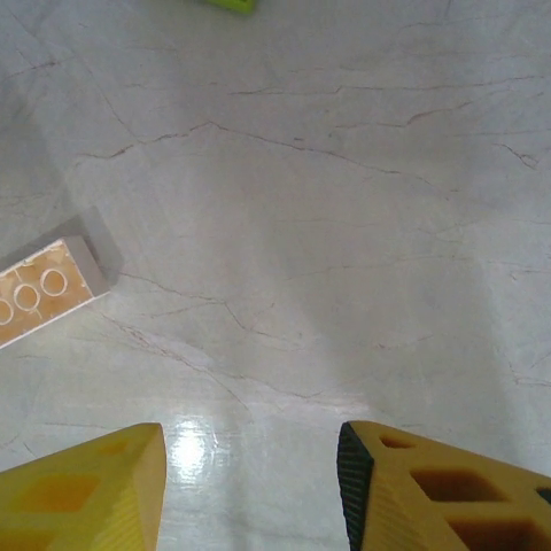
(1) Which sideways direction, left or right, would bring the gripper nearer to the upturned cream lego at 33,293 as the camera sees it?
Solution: left
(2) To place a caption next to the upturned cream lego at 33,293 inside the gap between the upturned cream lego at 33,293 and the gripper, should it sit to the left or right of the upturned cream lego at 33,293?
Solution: right
